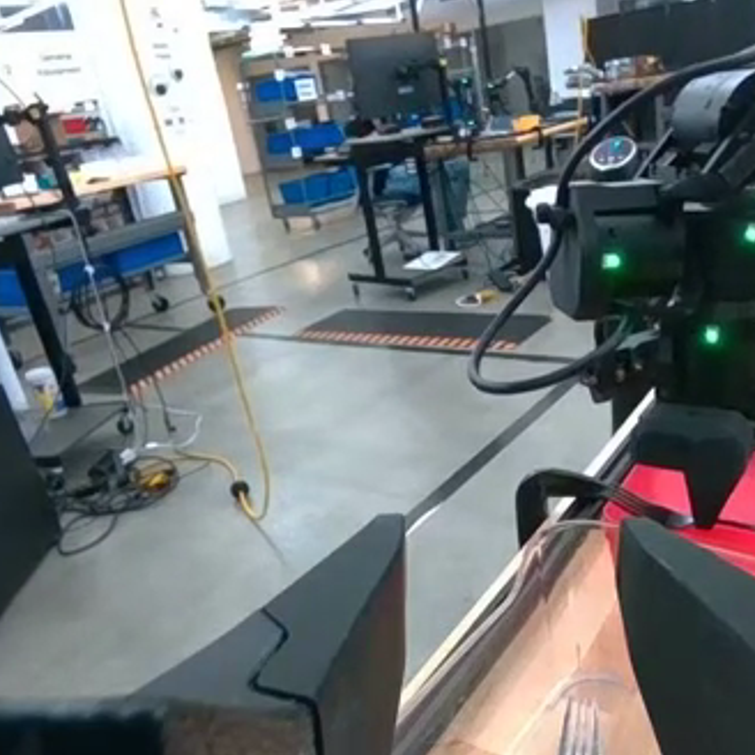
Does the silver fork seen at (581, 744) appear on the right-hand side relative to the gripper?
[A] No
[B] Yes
[B]

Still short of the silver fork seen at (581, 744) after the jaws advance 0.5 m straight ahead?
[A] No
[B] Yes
[A]

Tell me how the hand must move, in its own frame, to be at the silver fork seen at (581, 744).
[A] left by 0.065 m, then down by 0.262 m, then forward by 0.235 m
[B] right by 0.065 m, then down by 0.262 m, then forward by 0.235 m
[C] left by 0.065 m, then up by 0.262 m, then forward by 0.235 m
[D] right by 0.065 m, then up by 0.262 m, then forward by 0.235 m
[B]

